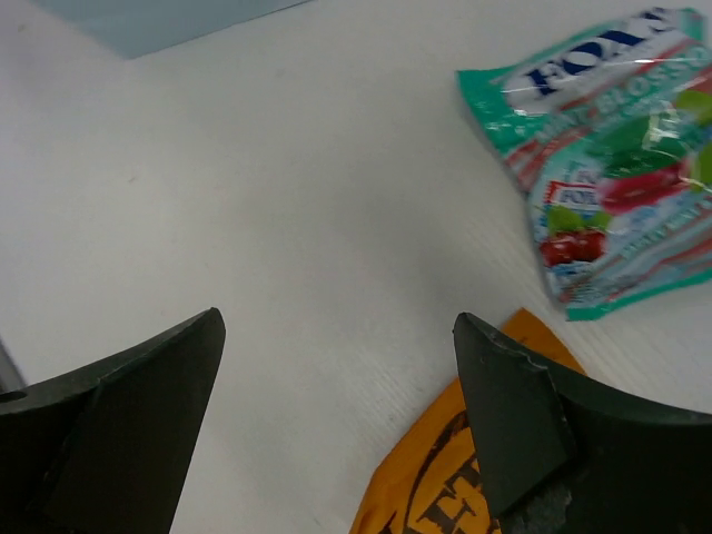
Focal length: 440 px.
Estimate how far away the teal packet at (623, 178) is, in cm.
23.9
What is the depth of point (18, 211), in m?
0.397
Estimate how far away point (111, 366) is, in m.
0.094
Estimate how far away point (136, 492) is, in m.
0.091
